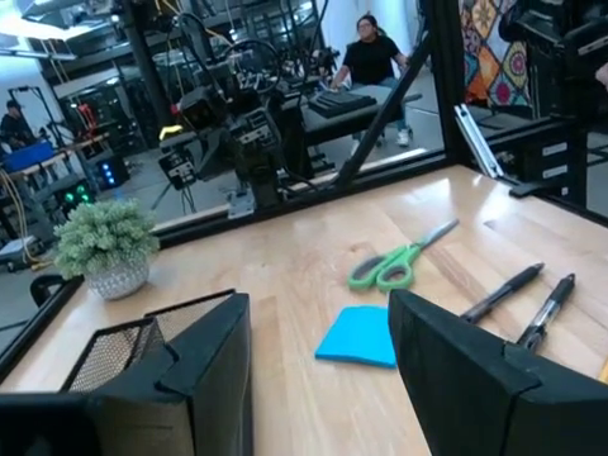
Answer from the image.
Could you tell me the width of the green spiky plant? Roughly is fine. Probably around 133 mm.
